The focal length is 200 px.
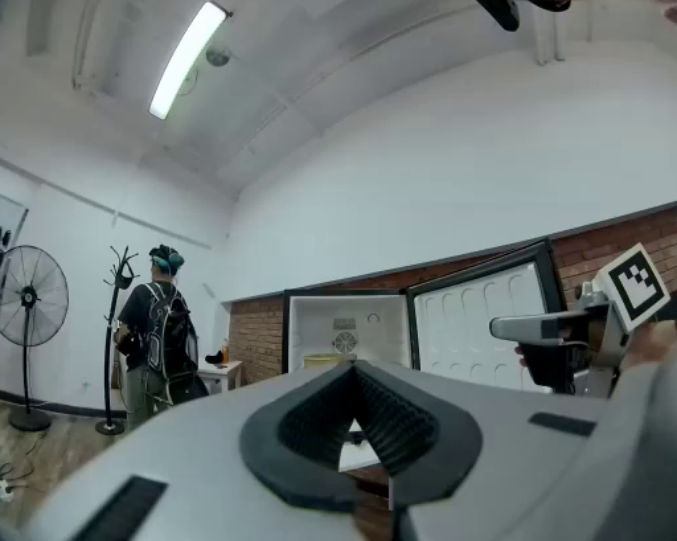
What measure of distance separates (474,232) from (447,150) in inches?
21.84

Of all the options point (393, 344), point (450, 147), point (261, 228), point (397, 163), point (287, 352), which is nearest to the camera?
point (287, 352)

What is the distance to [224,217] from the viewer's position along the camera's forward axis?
8.641 ft

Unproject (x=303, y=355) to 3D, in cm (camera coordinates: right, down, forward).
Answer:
(-13.7, 33.1, 75.0)

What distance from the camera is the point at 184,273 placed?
6.980 ft

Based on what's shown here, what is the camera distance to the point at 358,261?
3.930ft

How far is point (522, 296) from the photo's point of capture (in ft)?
1.019

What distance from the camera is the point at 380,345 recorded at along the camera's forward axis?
778mm

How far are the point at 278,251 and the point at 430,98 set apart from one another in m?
1.778

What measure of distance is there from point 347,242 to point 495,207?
2.859 ft

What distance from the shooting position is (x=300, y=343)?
75.0 centimetres

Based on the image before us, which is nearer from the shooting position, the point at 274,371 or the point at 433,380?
the point at 433,380

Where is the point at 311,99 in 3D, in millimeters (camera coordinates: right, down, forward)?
(-273, -1590, 1490)

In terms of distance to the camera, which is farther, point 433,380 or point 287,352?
point 287,352

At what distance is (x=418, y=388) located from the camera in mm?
75

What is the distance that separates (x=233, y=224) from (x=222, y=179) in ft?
2.346

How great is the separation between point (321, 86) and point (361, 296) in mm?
1881

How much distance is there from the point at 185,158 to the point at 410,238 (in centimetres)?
304.0

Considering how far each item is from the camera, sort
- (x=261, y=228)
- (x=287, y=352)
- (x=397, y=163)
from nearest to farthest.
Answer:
(x=287, y=352), (x=397, y=163), (x=261, y=228)

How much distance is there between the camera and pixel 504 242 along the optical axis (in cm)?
72.2

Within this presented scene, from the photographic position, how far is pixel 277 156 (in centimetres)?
219.3

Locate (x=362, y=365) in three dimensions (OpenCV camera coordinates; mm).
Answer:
(13, 53, 106)

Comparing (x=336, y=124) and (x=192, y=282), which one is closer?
(x=336, y=124)
